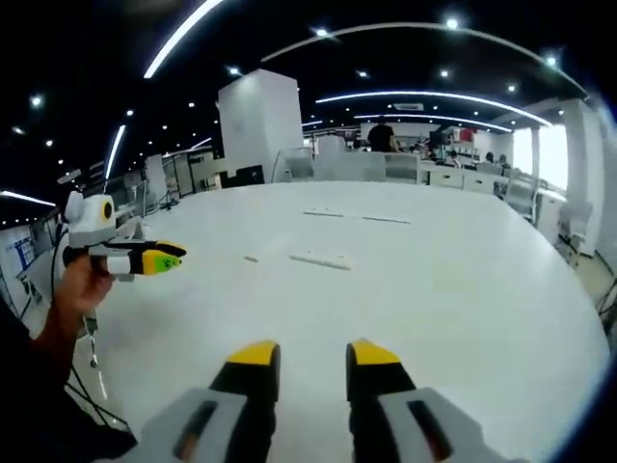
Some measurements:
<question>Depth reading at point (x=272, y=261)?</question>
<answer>34 centimetres</answer>
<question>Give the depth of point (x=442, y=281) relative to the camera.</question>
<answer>24 centimetres</answer>
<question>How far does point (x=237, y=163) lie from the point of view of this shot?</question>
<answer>306 centimetres</answer>
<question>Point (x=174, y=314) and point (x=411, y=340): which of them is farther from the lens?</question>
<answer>Point (x=174, y=314)</answer>
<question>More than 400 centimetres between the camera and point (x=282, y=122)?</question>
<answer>No</answer>
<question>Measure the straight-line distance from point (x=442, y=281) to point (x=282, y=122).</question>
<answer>340 centimetres</answer>
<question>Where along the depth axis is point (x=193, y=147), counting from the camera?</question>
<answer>527 centimetres</answer>
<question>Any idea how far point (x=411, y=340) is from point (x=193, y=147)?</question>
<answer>723 centimetres</answer>
